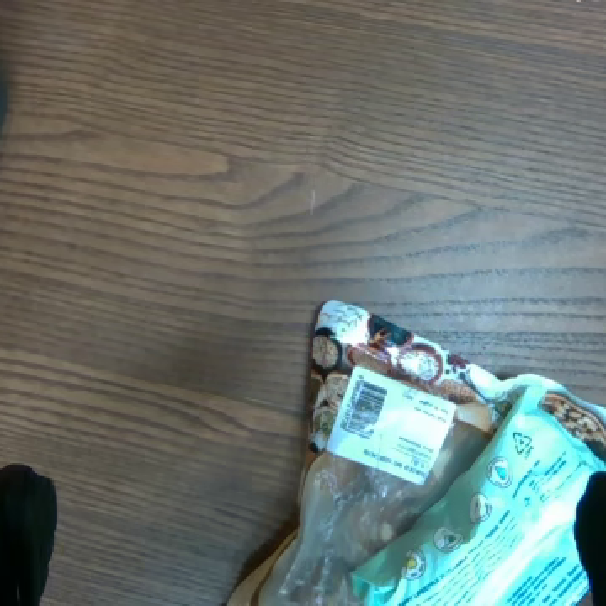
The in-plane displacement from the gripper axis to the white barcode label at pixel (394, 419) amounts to 3.8 centimetres right and 7.9 centimetres down.
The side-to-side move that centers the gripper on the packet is 6.6 centimetres right.
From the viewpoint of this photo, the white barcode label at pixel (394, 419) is 24.0 centimetres away.
